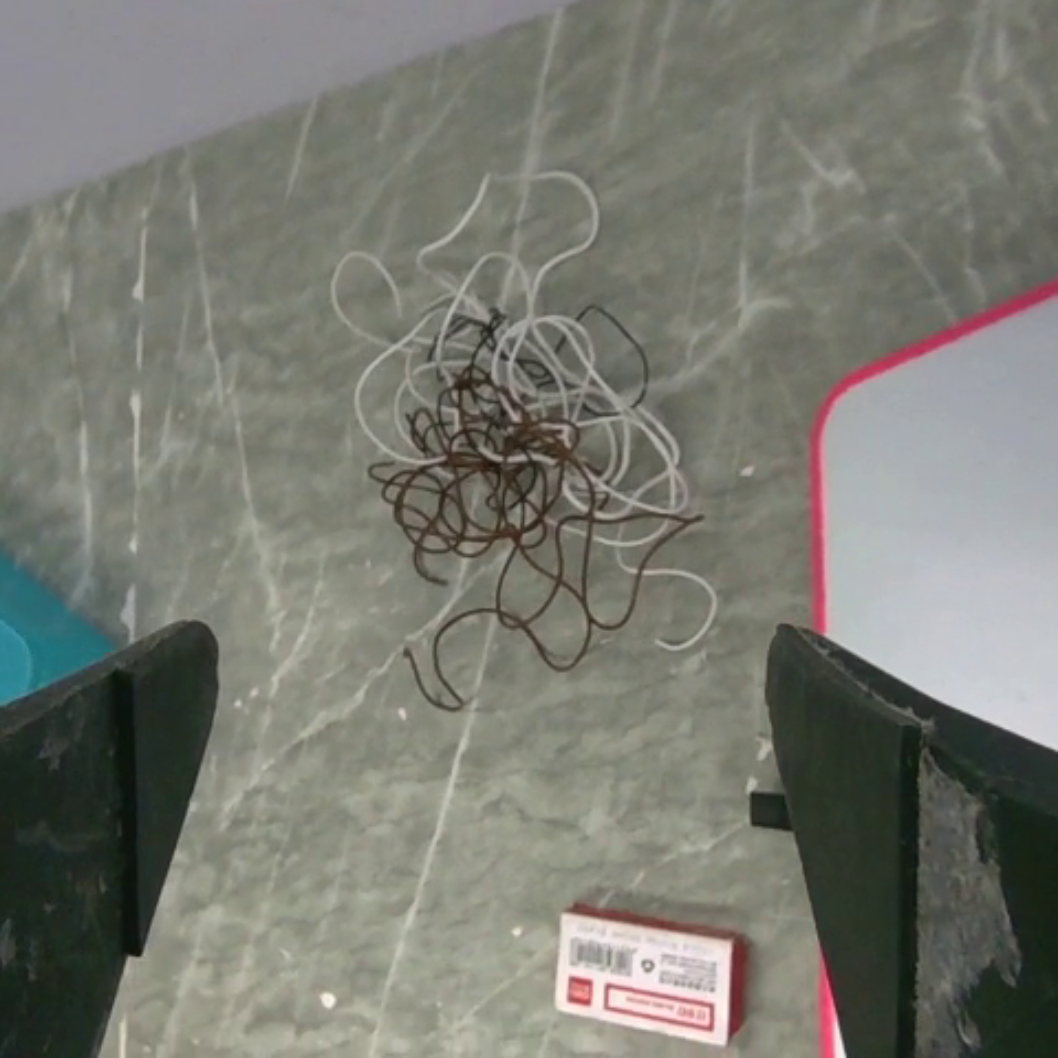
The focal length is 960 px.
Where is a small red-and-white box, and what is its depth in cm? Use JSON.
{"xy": [649, 970], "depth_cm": 36.6}
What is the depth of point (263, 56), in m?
0.523
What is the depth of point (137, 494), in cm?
53.4
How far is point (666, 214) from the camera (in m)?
0.453
